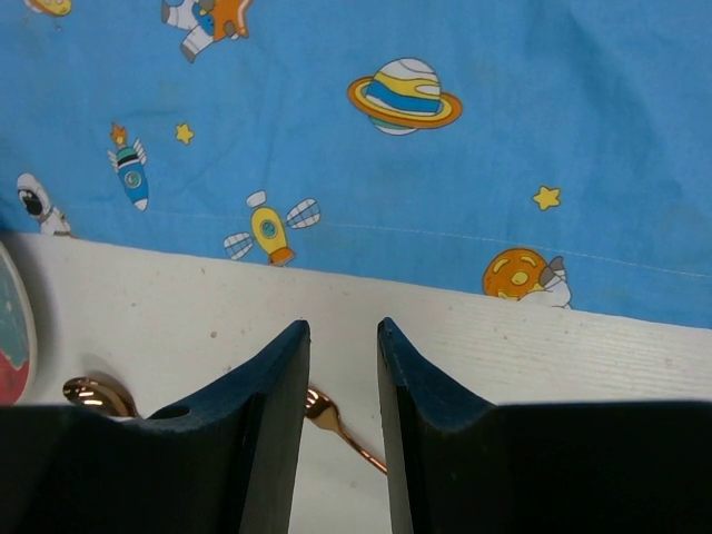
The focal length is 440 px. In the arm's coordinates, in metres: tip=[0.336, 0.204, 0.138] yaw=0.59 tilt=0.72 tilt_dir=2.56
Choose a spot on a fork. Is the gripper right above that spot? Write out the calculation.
Fork: at (323, 411)
Where the gripper would land: (412, 263)
Offset right in the picture ≈ -0.061 m
Offset up in the picture ≈ -0.105 m
Picture right, in the arm's axes = (cos(yaw), sin(yaw)) = (cos(0.59), sin(0.59)) = (0.831, 0.556)
Picture up, in the arm's axes = (-sin(yaw), cos(yaw)) = (-0.556, 0.831)
Move = offset right × picture right + offset up × picture up = -0.061 × (0.831, 0.556) + (-0.105) × (-0.556, 0.831) = (0.008, -0.121) m
Target = tip + move = (0.336, 0.204) + (0.008, -0.121) = (0.344, 0.083) m
Distance to move = √(0.008² + (-0.121)²) = 0.121 m
Lined up (within 0.02 m)? 0.121 ≥ 0.02, so no
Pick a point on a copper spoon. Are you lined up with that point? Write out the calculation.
Copper spoon: at (102, 395)
Where the gripper would land: (412, 263)
Offset right in the picture ≈ -0.242 m
Offset up in the picture ≈ -0.116 m
Picture right, in the arm's axes = (cos(yaw), sin(yaw)) = (cos(0.59), sin(0.59)) = (0.831, 0.556)
Picture up, in the arm's axes = (-sin(yaw), cos(yaw)) = (-0.556, 0.831)
Move = offset right × picture right + offset up × picture up = -0.242 × (0.831, 0.556) + (-0.116) × (-0.556, 0.831) = (-0.137, -0.231) m
Target = tip + move = (0.336, 0.204) + (-0.137, -0.231) = (0.199, -0.027) m
Distance to move = √((-0.137)² + (-0.231)²) = 0.269 m
Lined up (within 0.02 m)? 0.269 ≥ 0.02, so no
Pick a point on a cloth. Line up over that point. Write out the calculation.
Cloth: at (510, 149)
Where the gripper would land: (412, 263)
Offset right in the picture ≈ 0.049 m
Offset up in the picture ≈ 0.061 m
Picture right, in the arm's axes = (cos(yaw), sin(yaw)) = (cos(0.59), sin(0.59)) = (0.831, 0.556)
Picture up, in the arm's axes = (-sin(yaw), cos(yaw)) = (-0.556, 0.831)
Move = offset right × picture right + offset up × picture up = 0.049 × (0.831, 0.556) + 0.061 × (-0.556, 0.831) = (0.007, 0.078) m
Target = tip + move = (0.336, 0.204) + (0.007, 0.078) = (0.343, 0.282) m
Distance to move = √(0.007² + 0.078²) = 0.078 m
Lined up to begin with (within 0.02 m)? 0.078 ≥ 0.02, so no
